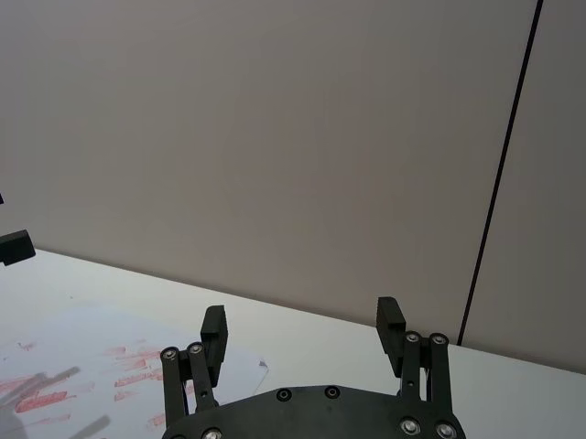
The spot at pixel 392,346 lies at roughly 14.8 cm from the camera.
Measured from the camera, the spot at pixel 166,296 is 50.4 cm away.
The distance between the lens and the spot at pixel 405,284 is 45.7 cm.
